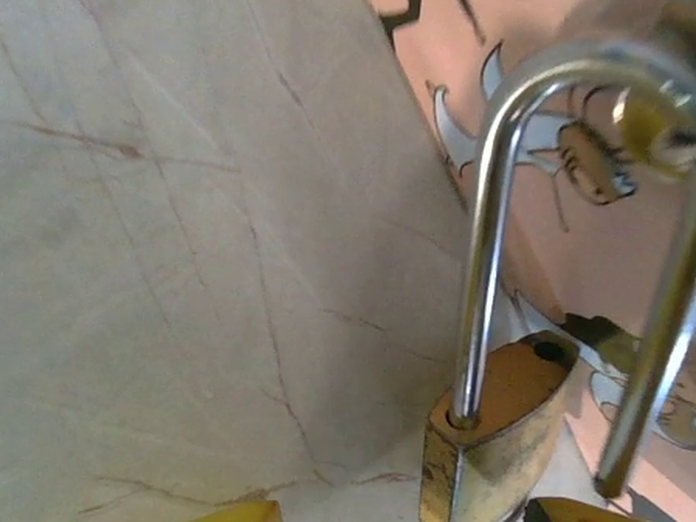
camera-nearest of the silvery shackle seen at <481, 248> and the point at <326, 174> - the silvery shackle seen at <481, 248>
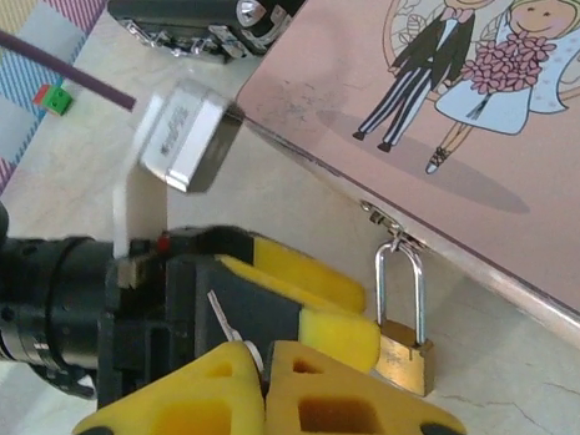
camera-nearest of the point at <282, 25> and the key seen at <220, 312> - the key seen at <220, 312>
